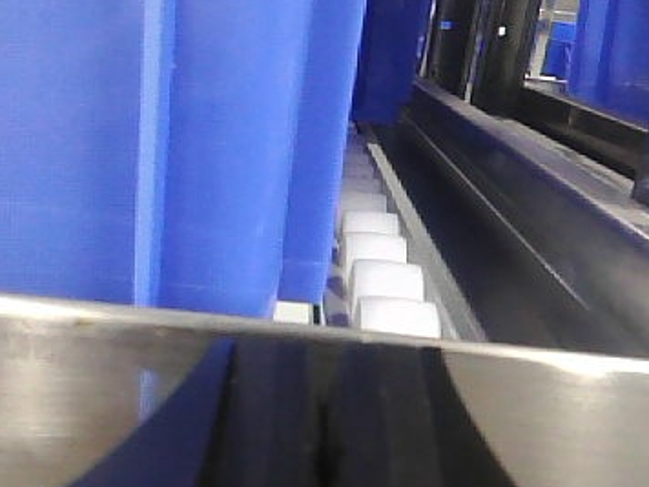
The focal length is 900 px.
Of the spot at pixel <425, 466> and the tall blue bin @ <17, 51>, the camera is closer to the spot at pixel <425, 466>.
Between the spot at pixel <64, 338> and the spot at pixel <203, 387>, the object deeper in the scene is the spot at pixel <64, 338>.
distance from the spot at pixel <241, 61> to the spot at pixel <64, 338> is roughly 2.6 in
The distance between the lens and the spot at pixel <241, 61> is 7.3 in.
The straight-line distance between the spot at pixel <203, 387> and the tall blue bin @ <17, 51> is 3.6 in.
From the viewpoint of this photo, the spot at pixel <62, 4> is 6.3 in away.
